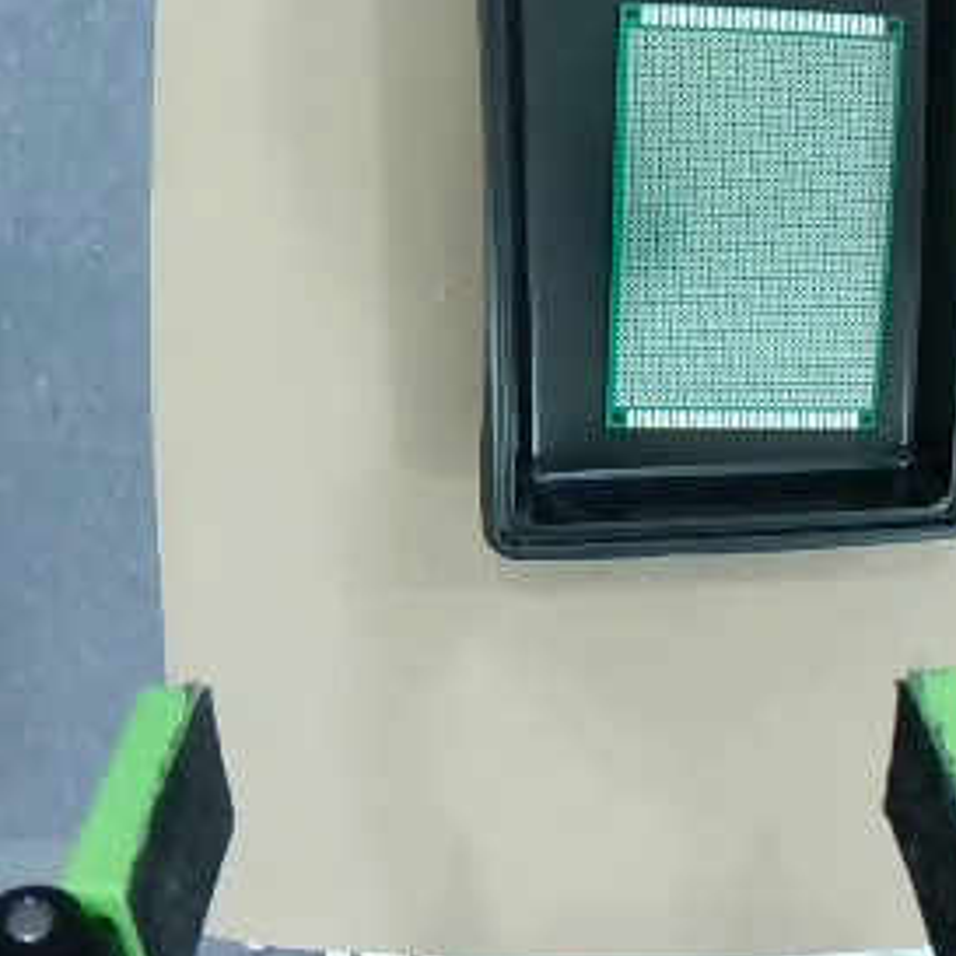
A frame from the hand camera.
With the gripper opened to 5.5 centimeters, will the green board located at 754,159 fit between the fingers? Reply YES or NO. NO
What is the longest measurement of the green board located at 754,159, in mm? 119 millimeters
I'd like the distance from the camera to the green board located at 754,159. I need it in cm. 34 centimeters
